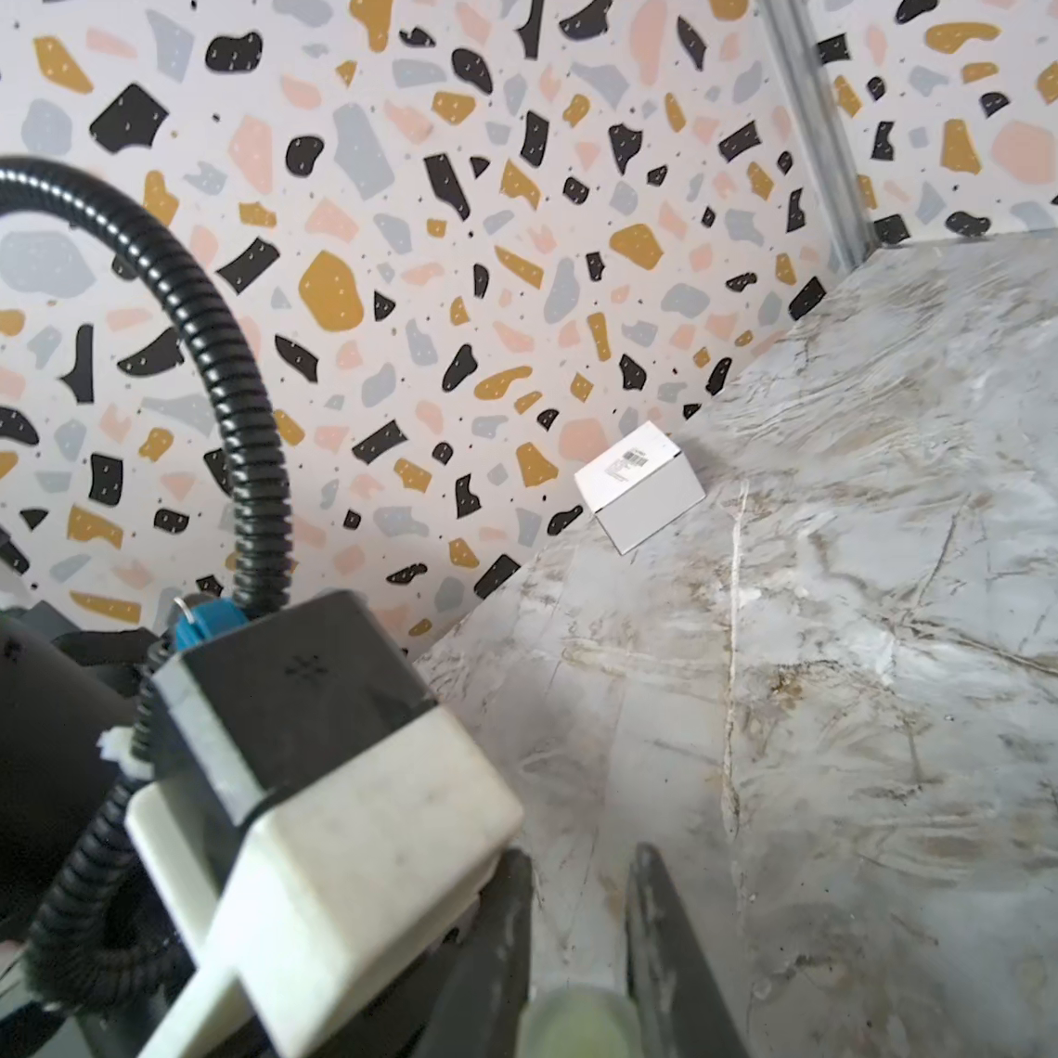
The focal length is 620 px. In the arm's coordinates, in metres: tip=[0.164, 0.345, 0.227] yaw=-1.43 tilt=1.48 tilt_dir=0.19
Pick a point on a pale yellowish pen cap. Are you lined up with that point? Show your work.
Pale yellowish pen cap: pixel (575, 1032)
Going straight down, the gripper lands at: (583, 881)
Error right in the picture: about 0.010 m
Error up in the picture: about -0.026 m
Picture right, in the arm's axes = (cos(yaw), sin(yaw)) = (cos(-1.43), sin(-1.43)) = (0.140, -0.990)
Picture up, in the arm's axes = (-sin(yaw), cos(yaw)) = (0.990, 0.140)
Move = error right * picture right + error up * picture up = 0.010 * (0.140, -0.990) + (-0.026) * (0.990, 0.140) = (-0.024, -0.014) m
New position = tip + move = (0.164, 0.345) + (-0.024, -0.014) = (0.140, 0.331) m
Length of the move = sqrt((-0.024)^2 + (-0.014)^2) = 0.028 m
Lined up (within 0.02 m)? 0.028 >= 0.02, so no
